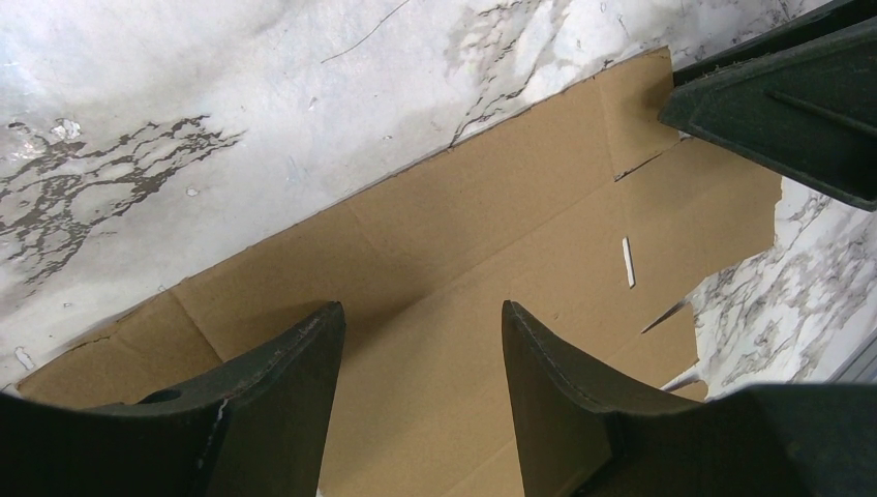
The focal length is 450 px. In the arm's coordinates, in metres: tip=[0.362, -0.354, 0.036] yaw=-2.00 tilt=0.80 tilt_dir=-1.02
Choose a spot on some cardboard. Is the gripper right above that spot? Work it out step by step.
Cardboard: at (497, 225)
Going straight down, the gripper lands at: (398, 295)
Error right in the image ≈ 0.043 m
Error up in the image ≈ 0.023 m
Image right, in the arm's axes = (cos(yaw), sin(yaw)) = (cos(-2.00), sin(-2.00)) = (-0.416, -0.909)
Image up, in the arm's axes = (-sin(yaw), cos(yaw)) = (0.909, -0.416)
Move = error right × image right + error up × image up = 0.043 × (-0.416, -0.909) + 0.023 × (0.909, -0.416) = (0.003, -0.049) m
Target = tip + move = (0.362, -0.354) + (0.003, -0.049) = (0.365, -0.403) m
Distance to move = √(0.003² + (-0.049)²) = 0.049 m
Lined up (within 0.02 m)? 0.049 ≥ 0.02, so no
